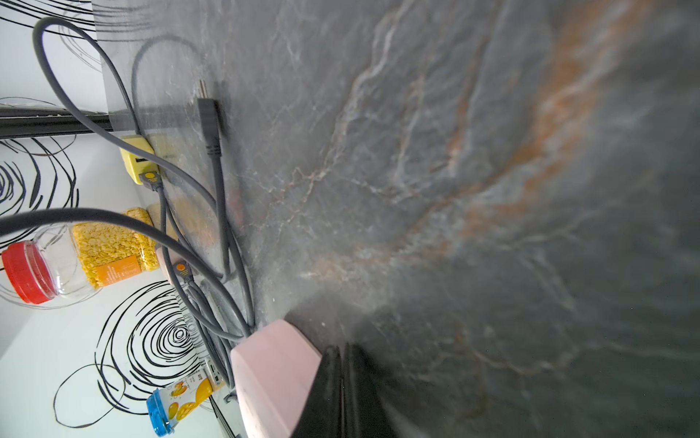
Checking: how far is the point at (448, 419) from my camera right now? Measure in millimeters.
70 millimeters

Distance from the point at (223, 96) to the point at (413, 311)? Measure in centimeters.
11.9 centimeters

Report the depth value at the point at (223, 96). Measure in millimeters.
116 millimeters

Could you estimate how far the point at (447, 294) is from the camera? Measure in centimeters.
5.9 centimeters

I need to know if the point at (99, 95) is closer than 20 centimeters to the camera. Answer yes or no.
no

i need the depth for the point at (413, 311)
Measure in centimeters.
6.8 centimeters

